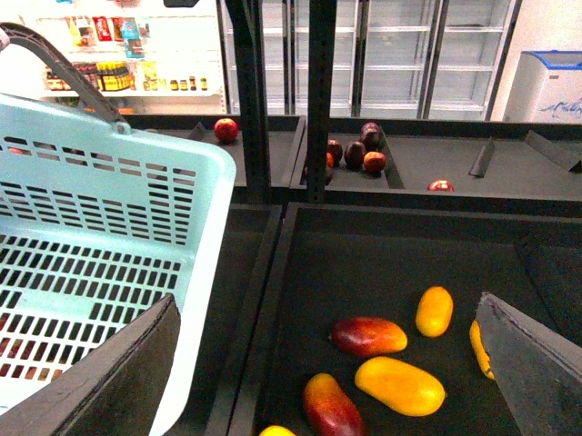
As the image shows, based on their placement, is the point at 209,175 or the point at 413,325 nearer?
the point at 209,175

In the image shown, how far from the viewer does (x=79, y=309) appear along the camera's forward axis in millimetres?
443

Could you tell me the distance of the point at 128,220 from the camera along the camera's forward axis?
1.535 feet

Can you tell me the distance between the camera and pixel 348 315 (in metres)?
0.659

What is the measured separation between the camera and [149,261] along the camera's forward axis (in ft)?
1.632

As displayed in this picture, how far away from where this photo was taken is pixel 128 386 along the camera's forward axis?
0.077 meters

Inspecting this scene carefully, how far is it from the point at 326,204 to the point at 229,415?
523 mm

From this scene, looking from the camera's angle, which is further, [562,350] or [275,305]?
[275,305]

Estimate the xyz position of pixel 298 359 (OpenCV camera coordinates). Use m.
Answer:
(0.012, 0.220, 0.579)

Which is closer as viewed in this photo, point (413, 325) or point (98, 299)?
point (98, 299)

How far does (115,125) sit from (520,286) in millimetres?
776

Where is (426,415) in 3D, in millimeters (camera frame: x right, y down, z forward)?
(187, 268, 498)

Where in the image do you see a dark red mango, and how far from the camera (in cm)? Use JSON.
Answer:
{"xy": [368, 335], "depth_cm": 57.8}

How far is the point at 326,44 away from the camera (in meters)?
0.697

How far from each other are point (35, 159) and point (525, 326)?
0.475 meters

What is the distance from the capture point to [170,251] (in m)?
0.502

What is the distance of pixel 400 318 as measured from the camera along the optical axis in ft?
2.142

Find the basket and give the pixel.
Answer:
[196,228]
